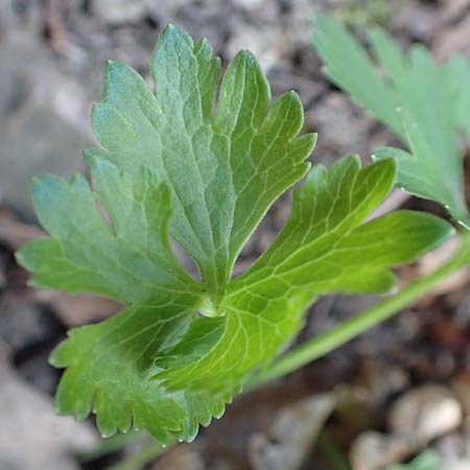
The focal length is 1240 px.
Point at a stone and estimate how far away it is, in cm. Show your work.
Location: (425, 413)
Opposite edges: (389, 419), (461, 406)
Size in pixels = sqrt((461 - 389)^2 + (419 - 406)^2) = 73 px
True size: about 1.2 cm
Depth = focal length * true size / size in pixels = 1240 * 1.2 / 73 = 20.4 cm
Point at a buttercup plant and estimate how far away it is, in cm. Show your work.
Location: (212, 222)
Opposite edges: (80, 417), (300, 103)
Size in pixels = sqrt((300 - 80)^2 + (417 - 103)^2) = 383 px
True size: about 4.3 cm
Depth = focal length * true size / size in pixels = 1240 * 4.3 / 383 = 13.9 cm
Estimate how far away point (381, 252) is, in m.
0.141
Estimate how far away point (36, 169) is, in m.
0.205
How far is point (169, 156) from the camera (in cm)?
14.2
